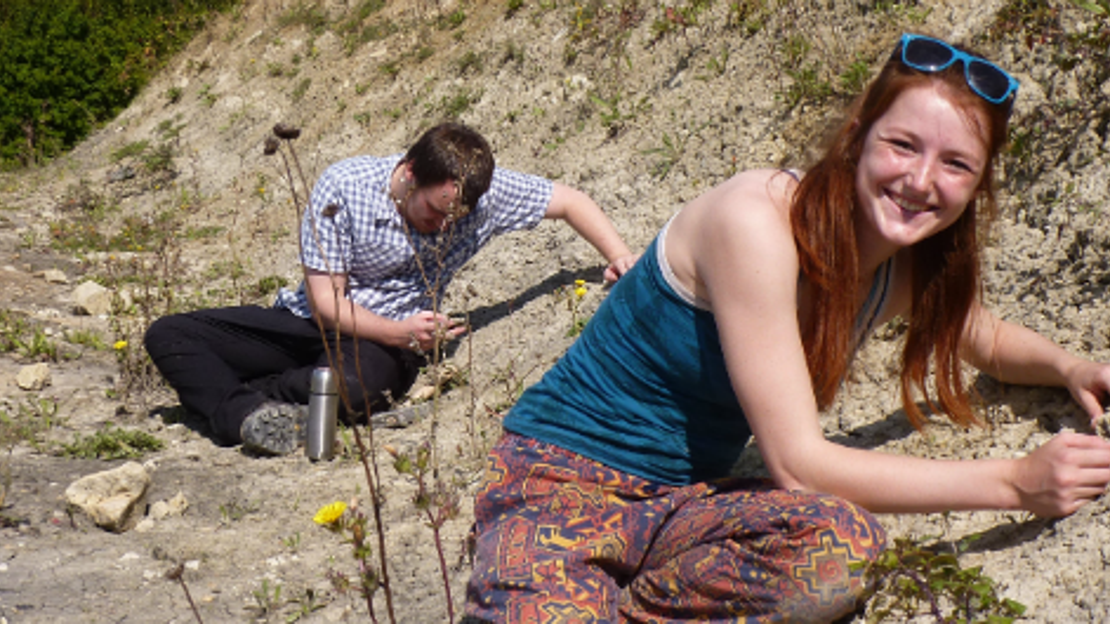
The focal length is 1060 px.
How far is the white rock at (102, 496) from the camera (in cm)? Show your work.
Endpoints: (63, 494), (146, 494)
Real span ≈ 25.8 cm
Span in pixels = 146 - 63 = 83 px
Depth = focal length · real span / span in pixels = 1060 · 25.8 / 83 = 329.5 cm
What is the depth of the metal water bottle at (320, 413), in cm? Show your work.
Endpoints: (326, 366), (318, 461)
Real span ≈ 34.3 cm
Span in pixels = √((326 - 318)² + (461 - 366)²) = 95 px
Depth = focal length · real span / span in pixels = 1060 · 34.3 / 95 = 382.7 cm
